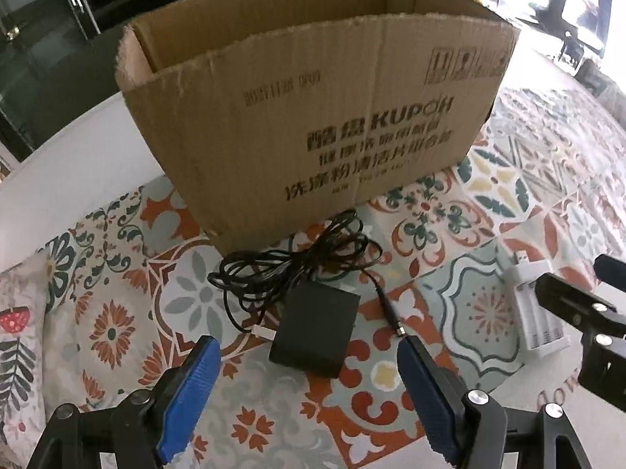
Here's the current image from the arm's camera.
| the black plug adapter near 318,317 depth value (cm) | 16.2 |
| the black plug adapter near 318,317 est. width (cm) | 4.1 |
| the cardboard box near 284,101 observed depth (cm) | 10.6 |
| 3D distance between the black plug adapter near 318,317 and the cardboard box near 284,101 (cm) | 11.4 |
